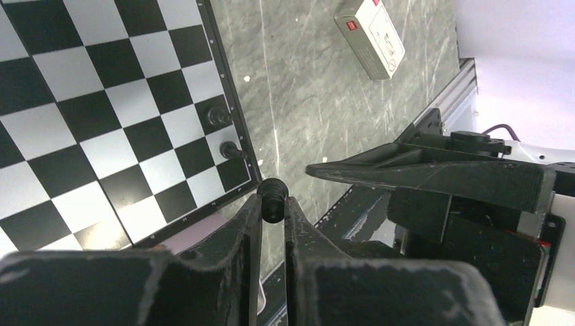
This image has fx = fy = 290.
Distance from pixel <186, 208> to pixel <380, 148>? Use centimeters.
Around 18.5 cm.
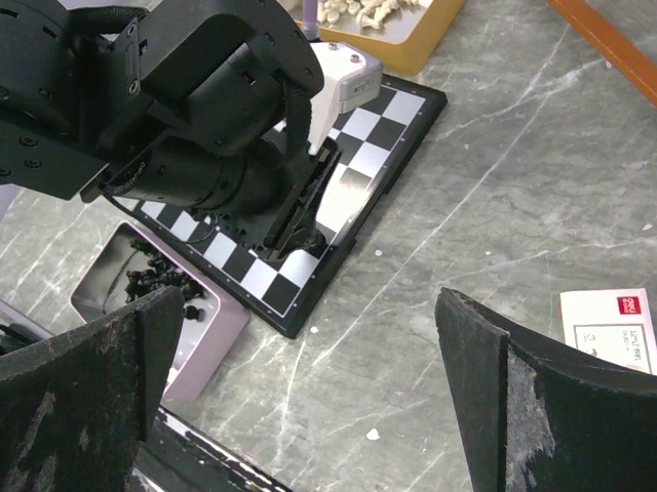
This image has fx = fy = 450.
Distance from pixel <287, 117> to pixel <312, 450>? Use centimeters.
Around 29.9 cm.
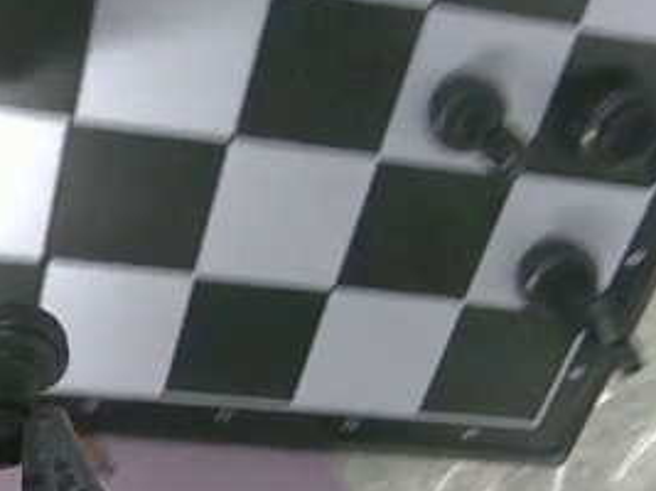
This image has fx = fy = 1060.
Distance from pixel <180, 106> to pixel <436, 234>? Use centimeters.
Around 6.5 cm.
